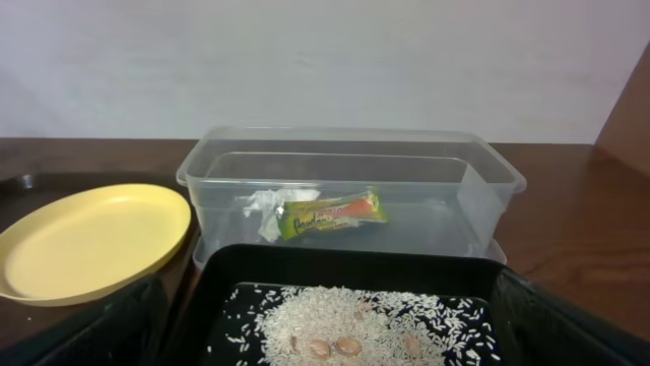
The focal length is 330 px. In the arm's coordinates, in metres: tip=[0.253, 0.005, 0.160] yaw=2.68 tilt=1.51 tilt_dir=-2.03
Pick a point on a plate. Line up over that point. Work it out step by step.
Plate: at (105, 235)
Where the gripper would land: below the image
Error right in the image: about -0.246 m
Error up in the image: about 0.227 m
Image right, in the arm's axes = (cos(yaw), sin(yaw)) = (cos(2.68), sin(2.68)) = (-0.895, 0.445)
Image up, in the arm's axes = (-sin(yaw), cos(yaw)) = (-0.445, -0.895)
Move = error right * image right + error up * image up = -0.246 * (-0.895, 0.445) + 0.227 * (-0.445, -0.895) = (0.119, -0.313) m
Target = tip + move = (0.253, 0.005) + (0.119, -0.313) = (0.372, -0.308) m
Distance to move = sqrt(0.119^2 + (-0.313)^2) = 0.335 m
Lined up before the move (within 0.02 m)? 0.335 >= 0.02, so no
